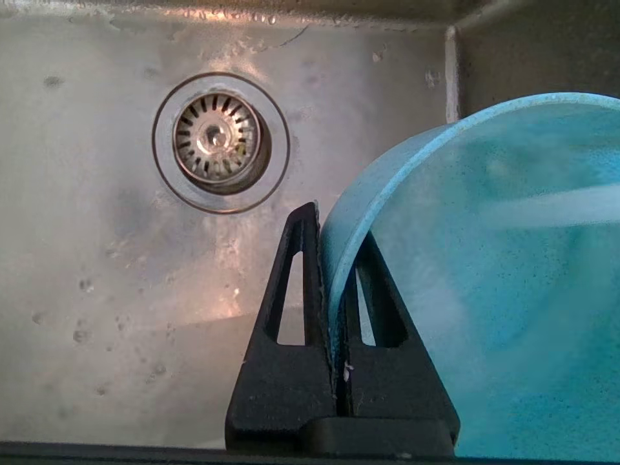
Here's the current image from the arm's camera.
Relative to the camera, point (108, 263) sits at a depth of 331 millimetres.
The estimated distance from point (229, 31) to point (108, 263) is 223 millimetres.
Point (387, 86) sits 419 millimetres from the camera.
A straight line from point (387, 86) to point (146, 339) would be 324 millimetres long.
